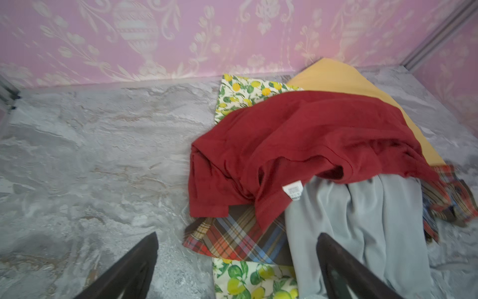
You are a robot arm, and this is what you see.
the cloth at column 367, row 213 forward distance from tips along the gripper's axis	4.6 in
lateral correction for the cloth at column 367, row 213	right
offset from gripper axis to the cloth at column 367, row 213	right by 7.7 in, down by 4.2 in
